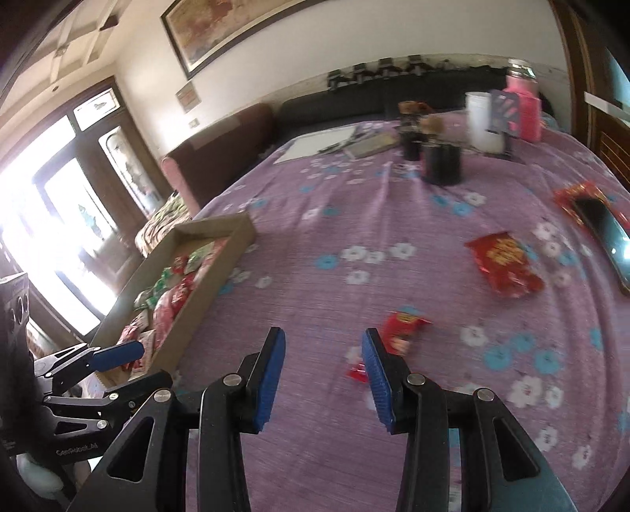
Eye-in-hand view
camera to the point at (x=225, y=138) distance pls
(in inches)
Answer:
51.5 inches
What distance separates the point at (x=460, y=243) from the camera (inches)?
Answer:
8.3 inches
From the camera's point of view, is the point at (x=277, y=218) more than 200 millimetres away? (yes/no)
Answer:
Yes
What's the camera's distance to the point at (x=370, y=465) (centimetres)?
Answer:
11.2 centimetres
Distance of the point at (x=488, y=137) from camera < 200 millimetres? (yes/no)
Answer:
No
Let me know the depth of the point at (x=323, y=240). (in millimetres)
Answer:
281 millimetres
